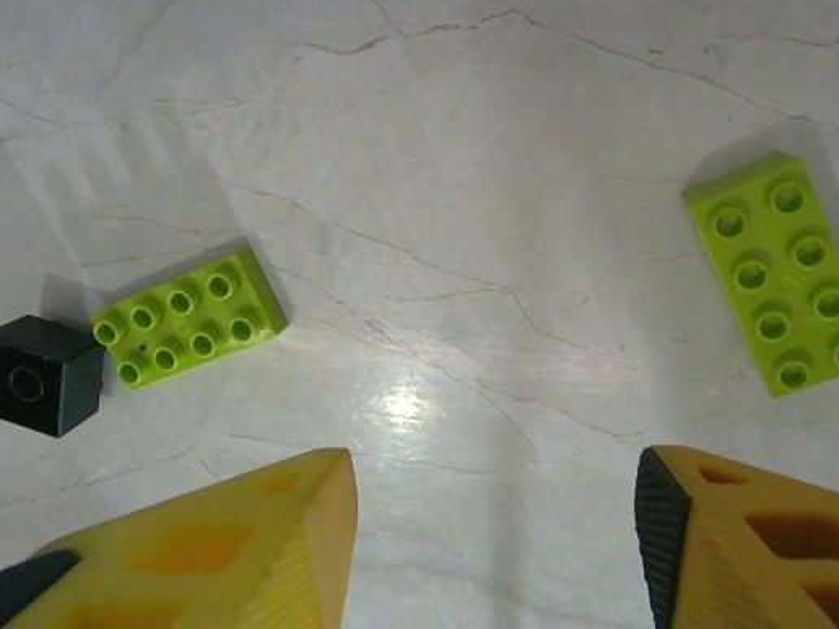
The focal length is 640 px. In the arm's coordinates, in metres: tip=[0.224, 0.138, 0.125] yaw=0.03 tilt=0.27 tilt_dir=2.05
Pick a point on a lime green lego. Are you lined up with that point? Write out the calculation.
Lime green lego: pixel (782, 272)
Where the gripper would land: (538, 274)
Gap right in the image ≈ 0.069 m
Gap up in the image ≈ 0.007 m
Image right, in the arm's axes = (cos(yaw), sin(yaw)) = (cos(0.03), sin(0.03)) = (1.000, 0.030)
Image up, in the arm's axes = (-sin(yaw), cos(yaw)) = (-0.030, 1.000)
Move = gap right × image right + gap up × image up = 0.069 × (1.000, 0.030) + 0.007 × (-0.030, 1.000) = (0.069, 0.009) m
New position = tip + move = (0.224, 0.138) + (0.069, 0.009) = (0.293, 0.147) m
Distance to move = √(0.069² + 0.009²) = 0.070 m
Lined up (within 0.02 m)? 0.070 ≥ 0.02, so no
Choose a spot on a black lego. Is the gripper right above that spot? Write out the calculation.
Black lego: pixel (39, 373)
Where the gripper would land: (538, 274)
Gap right in the image ≈ -0.168 m
Gap up in the image ≈ -0.033 m
Image right, in the arm's axes = (cos(yaw), sin(yaw)) = (cos(0.03), sin(0.03)) = (1.000, 0.030)
Image up, in the arm's axes = (-sin(yaw), cos(yaw)) = (-0.030, 1.000)
Move = gap right × image right + gap up × image up = -0.168 × (1.000, 0.030) + (-0.033) × (-0.030, 1.000) = (-0.167, -0.038) m
New position = tip + move = (0.224, 0.138) + (-0.167, -0.038) = (0.057, 0.100) m
Distance to move = √((-0.167)² + (-0.038)²) = 0.171 m
Lined up (within 0.02 m)? 0.171 ≥ 0.02, so no
